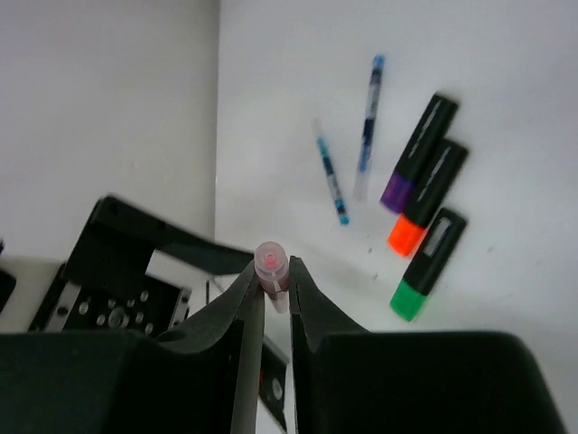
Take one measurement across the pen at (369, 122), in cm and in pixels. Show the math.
Actual size ~ 14.4 cm
Edge pixels: (359, 200), (378, 55)
Size in the image = sqrt((378 - 359)**2 + (200 - 55)**2) = 146 px
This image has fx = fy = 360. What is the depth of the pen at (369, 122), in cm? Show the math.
Depth = focal length * actual size / size in the image = 360 * 14.4 / 146 = 35.5 cm
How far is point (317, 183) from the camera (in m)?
0.453
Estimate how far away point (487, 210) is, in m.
0.258
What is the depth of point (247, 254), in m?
0.239
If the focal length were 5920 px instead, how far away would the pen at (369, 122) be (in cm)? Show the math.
Depth = focal length * actual size / size in the image = 5920 * 14.4 / 146 = 583.9 cm
